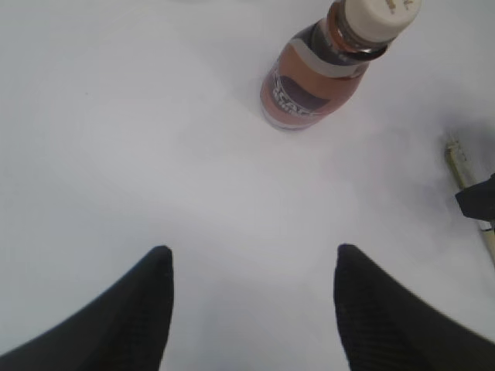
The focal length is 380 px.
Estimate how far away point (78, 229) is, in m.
0.28
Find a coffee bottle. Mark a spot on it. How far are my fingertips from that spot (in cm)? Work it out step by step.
Where the fingertips would meet: at (255, 273), depth ≈ 12.0 cm
Coffee bottle: at (309, 86), depth ≈ 23.4 cm
Ahead = object depth - fingertip depth = 23.4 - 12.0 = 11.4 cm
Right of the fingertips ≈ 3.6 cm
Down from the fingertips ≈ -8.5 cm
Total distance = √(ahead² + right² + down²) = √(11.4² + 3.6² + (-8.5)²) = 14.7 cm
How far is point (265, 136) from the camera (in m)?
0.32
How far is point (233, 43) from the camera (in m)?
0.32
